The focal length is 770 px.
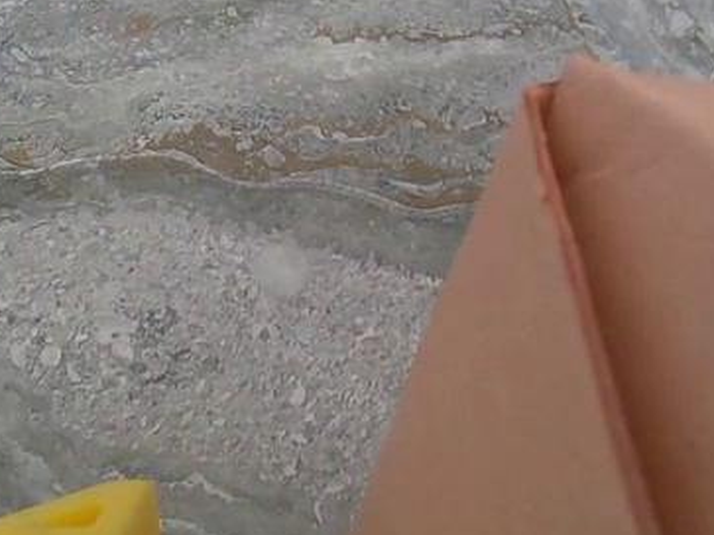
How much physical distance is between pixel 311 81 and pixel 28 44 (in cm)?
6.8

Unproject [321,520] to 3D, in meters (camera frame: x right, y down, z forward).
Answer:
(-0.006, 0.043, 0.135)

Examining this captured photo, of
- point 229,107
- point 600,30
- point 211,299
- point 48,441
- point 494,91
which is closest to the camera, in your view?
point 48,441

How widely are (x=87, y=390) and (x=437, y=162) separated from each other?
0.094 metres

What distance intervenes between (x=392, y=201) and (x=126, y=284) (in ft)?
0.200

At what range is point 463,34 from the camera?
0.677 feet

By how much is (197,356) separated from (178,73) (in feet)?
0.236

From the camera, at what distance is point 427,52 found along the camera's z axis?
0.655 feet

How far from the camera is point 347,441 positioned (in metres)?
0.142

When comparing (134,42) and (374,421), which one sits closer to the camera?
(374,421)

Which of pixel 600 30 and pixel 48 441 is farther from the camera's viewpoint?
pixel 600 30

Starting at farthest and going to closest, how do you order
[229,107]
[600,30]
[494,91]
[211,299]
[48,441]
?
[600,30] > [494,91] > [229,107] > [211,299] > [48,441]

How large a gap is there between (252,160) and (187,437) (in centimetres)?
6.4

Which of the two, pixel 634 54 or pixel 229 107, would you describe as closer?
pixel 229 107

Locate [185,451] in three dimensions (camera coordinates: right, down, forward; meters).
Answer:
(-0.030, 0.032, 0.134)

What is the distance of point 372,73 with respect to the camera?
7.54 inches

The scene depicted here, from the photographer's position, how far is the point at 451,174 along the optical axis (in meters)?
0.181

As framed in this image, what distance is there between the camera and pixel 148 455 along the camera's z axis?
0.434 ft

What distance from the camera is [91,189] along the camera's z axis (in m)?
0.155

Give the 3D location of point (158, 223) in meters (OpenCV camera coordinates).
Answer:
(-0.041, -0.009, 0.156)

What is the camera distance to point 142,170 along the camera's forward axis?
16.1 cm

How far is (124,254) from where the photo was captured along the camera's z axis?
150 mm

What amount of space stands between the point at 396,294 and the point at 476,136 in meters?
0.050
